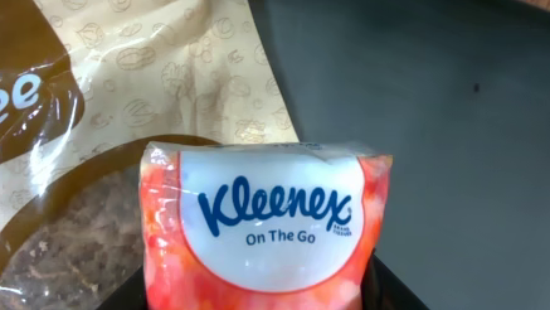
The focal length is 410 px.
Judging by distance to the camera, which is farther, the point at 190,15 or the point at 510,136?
the point at 510,136

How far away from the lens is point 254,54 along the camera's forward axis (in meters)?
0.10

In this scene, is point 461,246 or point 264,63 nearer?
point 264,63

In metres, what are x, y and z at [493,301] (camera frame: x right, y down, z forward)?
(0.072, 0.048, 0.138)

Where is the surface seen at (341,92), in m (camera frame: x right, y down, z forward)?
(0.019, -0.018, 0.118)

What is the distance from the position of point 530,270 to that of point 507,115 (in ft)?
0.17

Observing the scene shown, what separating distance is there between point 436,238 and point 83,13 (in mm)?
117

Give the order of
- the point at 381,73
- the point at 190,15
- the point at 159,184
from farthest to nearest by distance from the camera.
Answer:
1. the point at 381,73
2. the point at 190,15
3. the point at 159,184

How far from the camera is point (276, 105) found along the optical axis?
0.10m

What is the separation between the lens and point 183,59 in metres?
0.09

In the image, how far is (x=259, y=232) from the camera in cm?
6.7

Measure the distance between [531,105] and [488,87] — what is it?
0.02m

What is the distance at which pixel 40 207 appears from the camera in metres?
0.08

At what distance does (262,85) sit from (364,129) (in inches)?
1.53

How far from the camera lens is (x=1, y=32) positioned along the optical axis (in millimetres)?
80

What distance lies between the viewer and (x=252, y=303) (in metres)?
0.07

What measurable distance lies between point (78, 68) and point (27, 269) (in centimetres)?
4.3

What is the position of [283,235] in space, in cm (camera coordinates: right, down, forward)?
(0.1, 1.3, 6.8)

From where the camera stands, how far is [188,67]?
0.09 metres

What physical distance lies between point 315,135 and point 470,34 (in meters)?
0.05

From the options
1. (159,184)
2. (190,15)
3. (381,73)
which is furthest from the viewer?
(381,73)

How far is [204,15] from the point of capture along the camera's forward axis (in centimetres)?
8.9
